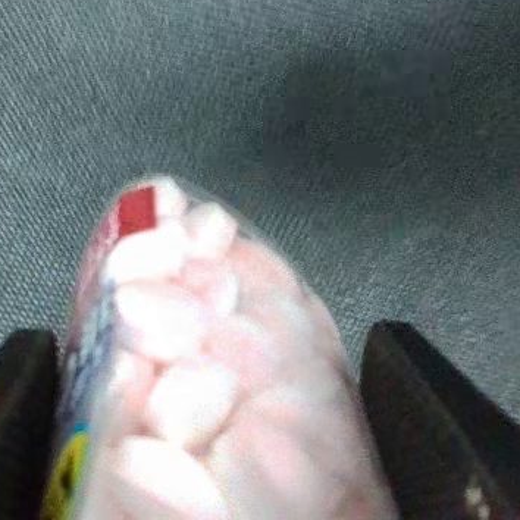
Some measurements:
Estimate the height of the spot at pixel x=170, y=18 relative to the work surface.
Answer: 0 millimeters
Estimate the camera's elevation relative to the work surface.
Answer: 198 millimeters
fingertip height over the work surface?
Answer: 98 millimeters
